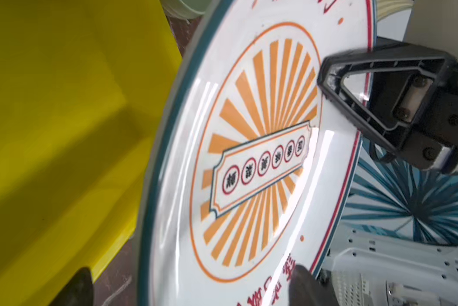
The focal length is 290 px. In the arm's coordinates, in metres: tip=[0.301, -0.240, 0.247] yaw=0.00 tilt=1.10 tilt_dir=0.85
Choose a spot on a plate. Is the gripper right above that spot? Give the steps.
Plate: pixel (253, 159)
Spot straight below the gripper: (181, 280)
Error right in the picture ≈ 0.043 m
Error up in the picture ≈ 0.040 m
Picture right, in the arm's axes = (cos(yaw), sin(yaw)) = (cos(0.00), sin(0.00)) = (1.000, 0.000)
Picture up, in the arm's axes = (-sin(yaw), cos(yaw)) = (0.000, 1.000)
Move = error right × picture right + error up × picture up = 0.043 × (1.000, 0.000) + 0.040 × (0.000, 1.000) = (0.043, 0.040) m
Target = tip + move = (0.301, -0.240) + (0.043, 0.040) = (0.344, -0.200) m
Length of the move = √(0.043² + 0.040²) = 0.059 m
Lined up (within 0.02 m)? 0.059 ≥ 0.02, so no
